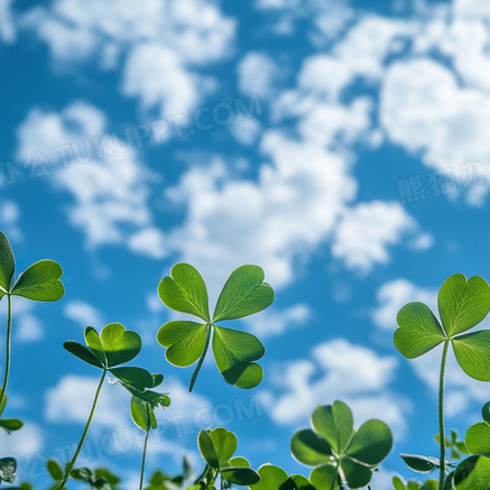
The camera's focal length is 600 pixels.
The plant stalk near (200, 360) — depth? (Unit: inches)

Roughly 5.6 in

How wide should I open the fingers to get around the light green leaf near (463, 303)? (Unit: inches)

Roughly 0.6 in

Before I go further, how long is the dark green leaf near (243, 294)? (Unit: inches)

Roughly 0.8 in

Tell me how wide the dark green leaf near (243, 294) is. (Unit: inches)

Roughly 0.5 in

Looking at the picture, what's the actual width of the small clover sprout near (201, 332)? (Unit: inches)

Roughly 1.4 in

